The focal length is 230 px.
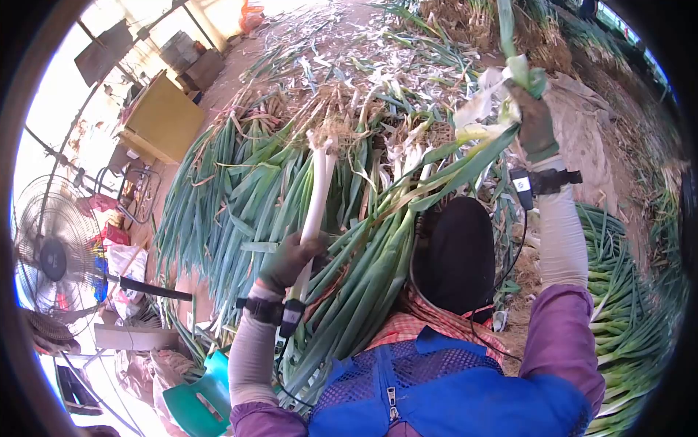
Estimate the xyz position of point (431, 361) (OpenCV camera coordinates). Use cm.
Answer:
(11.0, 19.0, 24.0)

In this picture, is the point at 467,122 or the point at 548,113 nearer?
the point at 548,113

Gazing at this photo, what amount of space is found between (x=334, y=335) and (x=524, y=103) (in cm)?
54.8

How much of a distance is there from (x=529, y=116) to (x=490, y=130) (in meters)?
0.10

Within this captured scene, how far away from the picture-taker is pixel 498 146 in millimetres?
313

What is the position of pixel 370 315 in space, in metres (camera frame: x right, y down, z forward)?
(0.044, 0.205, 0.444)

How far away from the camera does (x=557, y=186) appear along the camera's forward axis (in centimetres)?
22.4

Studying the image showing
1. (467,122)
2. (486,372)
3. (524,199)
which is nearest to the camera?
(486,372)

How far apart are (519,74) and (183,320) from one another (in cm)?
176.1

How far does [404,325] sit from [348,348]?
5.00 inches

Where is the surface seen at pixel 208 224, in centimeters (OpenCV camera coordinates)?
(-54.4, 1.8, 74.6)

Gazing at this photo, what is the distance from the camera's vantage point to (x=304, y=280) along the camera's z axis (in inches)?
16.57

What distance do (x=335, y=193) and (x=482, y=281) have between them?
0.52m

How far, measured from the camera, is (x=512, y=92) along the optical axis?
24.0 centimetres

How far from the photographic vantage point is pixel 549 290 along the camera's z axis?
21.6cm

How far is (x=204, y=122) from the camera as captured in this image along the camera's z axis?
5.412 feet

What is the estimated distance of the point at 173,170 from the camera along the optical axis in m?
1.53

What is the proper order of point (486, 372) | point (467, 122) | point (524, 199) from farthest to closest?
1. point (467, 122)
2. point (524, 199)
3. point (486, 372)

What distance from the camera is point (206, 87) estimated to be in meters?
1.83

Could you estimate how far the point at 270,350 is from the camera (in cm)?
32.9

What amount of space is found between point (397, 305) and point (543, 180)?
1.411 feet

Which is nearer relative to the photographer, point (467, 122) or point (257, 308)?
point (257, 308)
